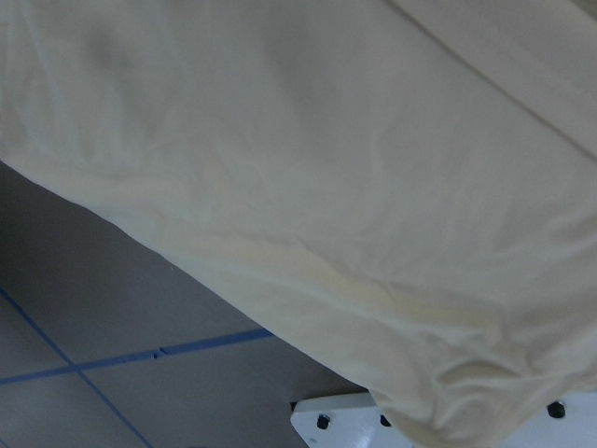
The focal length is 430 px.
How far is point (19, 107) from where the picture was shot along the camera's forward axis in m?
0.295

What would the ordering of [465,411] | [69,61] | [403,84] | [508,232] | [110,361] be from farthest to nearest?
[110,361]
[465,411]
[69,61]
[508,232]
[403,84]

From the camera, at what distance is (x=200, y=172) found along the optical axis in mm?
278

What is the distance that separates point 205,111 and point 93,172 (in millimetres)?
111

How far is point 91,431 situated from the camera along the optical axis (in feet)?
1.888

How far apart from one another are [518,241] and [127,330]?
34.9cm

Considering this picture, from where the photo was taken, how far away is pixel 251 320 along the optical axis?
1.147 feet

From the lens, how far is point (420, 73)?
0.210m

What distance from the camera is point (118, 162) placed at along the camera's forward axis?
0.977 ft

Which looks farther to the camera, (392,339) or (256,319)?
(256,319)

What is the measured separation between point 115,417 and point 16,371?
146 millimetres

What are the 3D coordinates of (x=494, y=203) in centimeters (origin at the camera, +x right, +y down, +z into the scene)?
(10.5, -1.0, 23.3)

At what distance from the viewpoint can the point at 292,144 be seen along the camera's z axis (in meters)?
0.246

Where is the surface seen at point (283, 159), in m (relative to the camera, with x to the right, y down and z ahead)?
(-0.010, -0.037, 0.254)

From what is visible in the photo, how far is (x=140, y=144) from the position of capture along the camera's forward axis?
283 mm

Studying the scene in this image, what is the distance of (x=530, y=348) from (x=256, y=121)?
0.216 m

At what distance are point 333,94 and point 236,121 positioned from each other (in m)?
0.062

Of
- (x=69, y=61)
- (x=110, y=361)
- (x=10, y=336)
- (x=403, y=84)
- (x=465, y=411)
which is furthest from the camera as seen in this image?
(x=10, y=336)

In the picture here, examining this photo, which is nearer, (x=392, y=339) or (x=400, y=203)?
(x=400, y=203)

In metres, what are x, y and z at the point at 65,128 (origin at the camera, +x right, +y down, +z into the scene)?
(-0.160, -0.064, 0.295)

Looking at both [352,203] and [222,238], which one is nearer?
[352,203]

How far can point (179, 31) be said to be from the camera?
0.768 feet

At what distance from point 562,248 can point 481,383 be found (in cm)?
10.6
